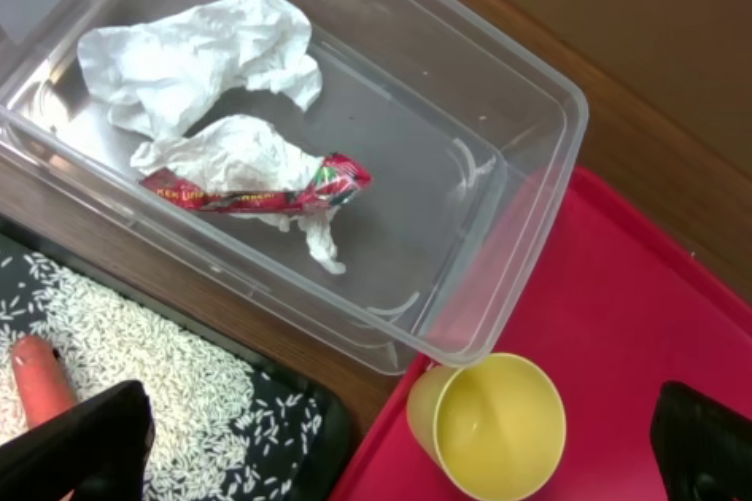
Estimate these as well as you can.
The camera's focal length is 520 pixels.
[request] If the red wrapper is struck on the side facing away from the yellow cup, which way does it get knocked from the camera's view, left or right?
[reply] right
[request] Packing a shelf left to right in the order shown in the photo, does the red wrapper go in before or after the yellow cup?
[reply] before
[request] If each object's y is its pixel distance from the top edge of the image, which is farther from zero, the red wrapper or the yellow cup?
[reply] the yellow cup
